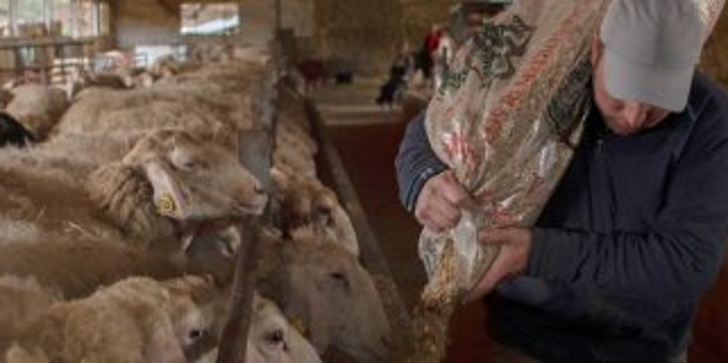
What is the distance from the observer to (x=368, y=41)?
38423 millimetres

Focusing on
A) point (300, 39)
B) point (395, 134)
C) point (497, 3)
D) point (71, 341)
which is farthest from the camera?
point (300, 39)

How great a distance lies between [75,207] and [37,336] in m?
2.32

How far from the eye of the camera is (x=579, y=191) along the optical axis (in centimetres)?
238

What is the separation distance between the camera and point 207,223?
4.61 m

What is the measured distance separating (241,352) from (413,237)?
738 centimetres

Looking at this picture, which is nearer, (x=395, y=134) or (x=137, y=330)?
(x=137, y=330)

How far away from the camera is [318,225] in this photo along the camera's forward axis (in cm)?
536

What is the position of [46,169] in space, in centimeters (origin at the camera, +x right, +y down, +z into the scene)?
(-158, -6, 499)

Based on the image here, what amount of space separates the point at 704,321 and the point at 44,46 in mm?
15021

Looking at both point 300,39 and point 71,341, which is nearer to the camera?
point 71,341

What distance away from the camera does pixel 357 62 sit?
3801 centimetres

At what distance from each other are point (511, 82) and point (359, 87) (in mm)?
31329

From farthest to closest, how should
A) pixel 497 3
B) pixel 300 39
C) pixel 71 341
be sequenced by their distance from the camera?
pixel 300 39 > pixel 497 3 > pixel 71 341

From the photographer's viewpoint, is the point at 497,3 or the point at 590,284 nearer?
the point at 590,284

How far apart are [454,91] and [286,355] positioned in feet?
2.95

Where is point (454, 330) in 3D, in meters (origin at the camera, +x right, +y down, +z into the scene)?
(0.57, 0.94, 6.40)

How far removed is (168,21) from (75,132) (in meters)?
31.4

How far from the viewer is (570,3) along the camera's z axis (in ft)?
7.76

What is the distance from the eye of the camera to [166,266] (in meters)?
4.05

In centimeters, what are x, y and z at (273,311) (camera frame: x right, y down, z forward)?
(-26, 37, 283)

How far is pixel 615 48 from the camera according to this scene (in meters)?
2.05

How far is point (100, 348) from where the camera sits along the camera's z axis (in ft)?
7.21
